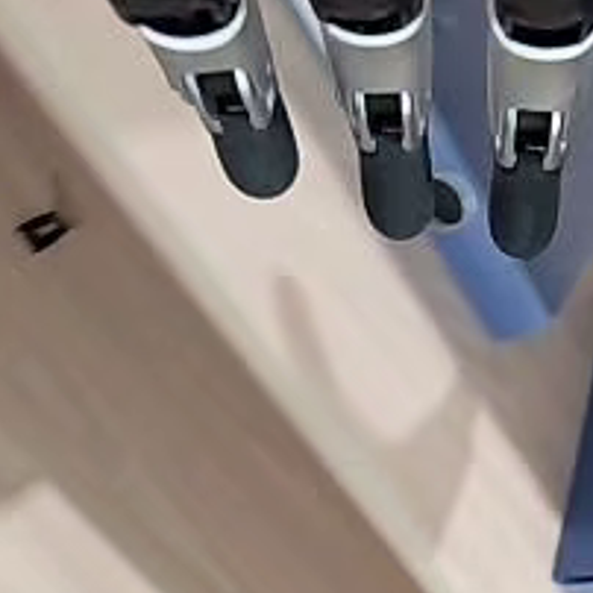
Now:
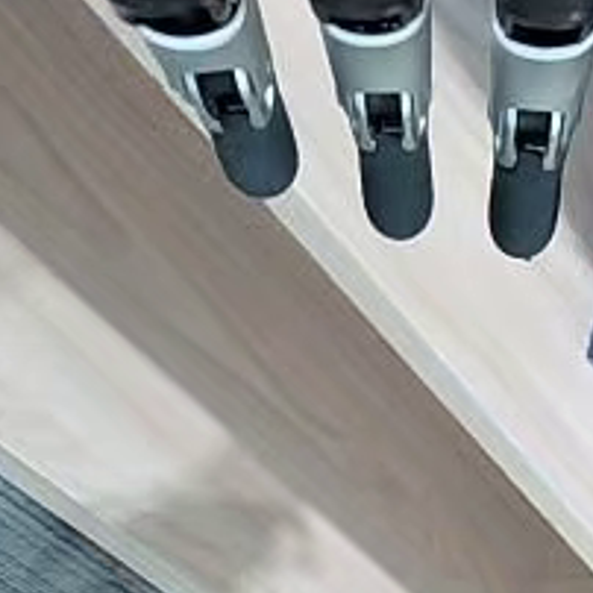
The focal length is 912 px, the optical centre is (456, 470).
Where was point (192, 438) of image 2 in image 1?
out of view
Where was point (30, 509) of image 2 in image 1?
out of view
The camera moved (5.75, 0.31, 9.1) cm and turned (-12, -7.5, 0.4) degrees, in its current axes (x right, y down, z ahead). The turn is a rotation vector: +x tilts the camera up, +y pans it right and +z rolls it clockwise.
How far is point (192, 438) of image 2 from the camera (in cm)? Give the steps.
Same point in image 1: out of view, so can't triangulate
Depth ~ 62.9 cm
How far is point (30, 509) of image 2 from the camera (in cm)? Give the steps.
Same point in image 1: out of view, so can't triangulate
Depth ~ 61.9 cm
